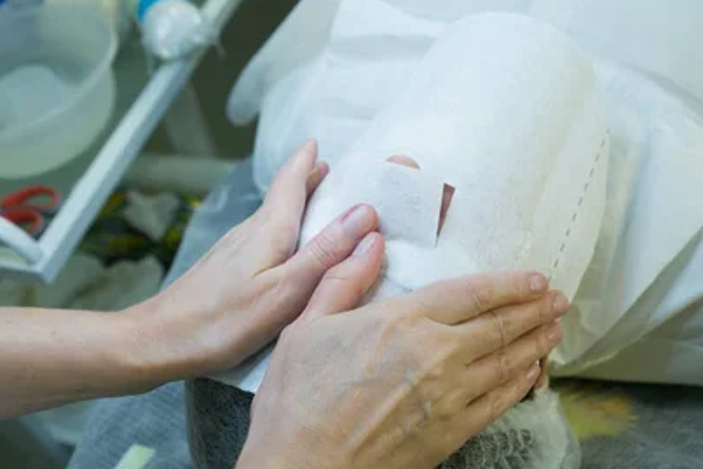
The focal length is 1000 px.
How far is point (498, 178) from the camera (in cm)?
51.1
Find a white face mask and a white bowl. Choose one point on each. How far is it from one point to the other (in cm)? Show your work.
White face mask: at (491, 164), depth ≈ 51.2 cm
White bowl: at (16, 91), depth ≈ 80.9 cm
Gap in the image plane ≈ 36.3 cm
Depth gap = 80.9 − 51.2 = 29.7 cm
Straight-line distance = √(gap in the image plane² + depth gap²) = √(36.3² + 29.7²) = 46.9 cm
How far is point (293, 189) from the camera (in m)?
0.547
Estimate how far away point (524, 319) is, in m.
0.497
